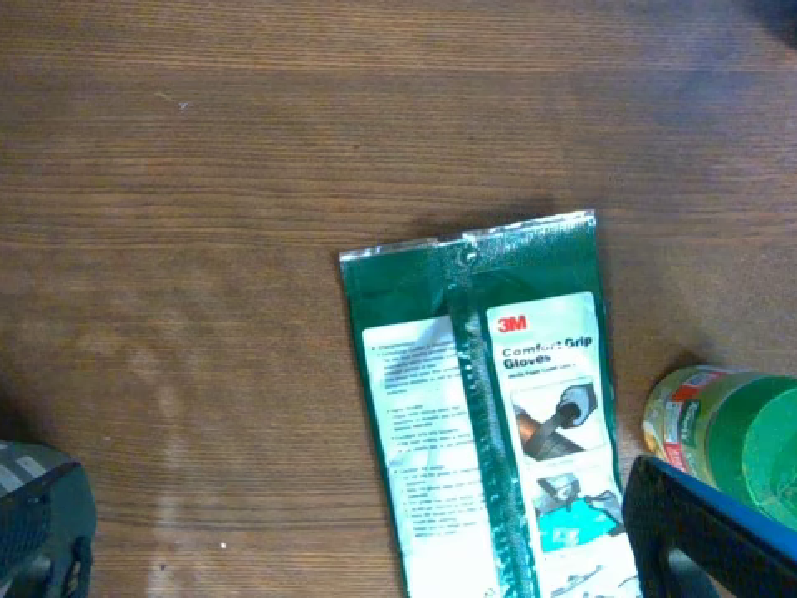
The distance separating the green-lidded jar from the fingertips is 22 cm.
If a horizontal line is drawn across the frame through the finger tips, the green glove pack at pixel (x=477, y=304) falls above it.
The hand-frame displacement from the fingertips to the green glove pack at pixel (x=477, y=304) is 6 cm right, 6 cm down and 20 cm forward.
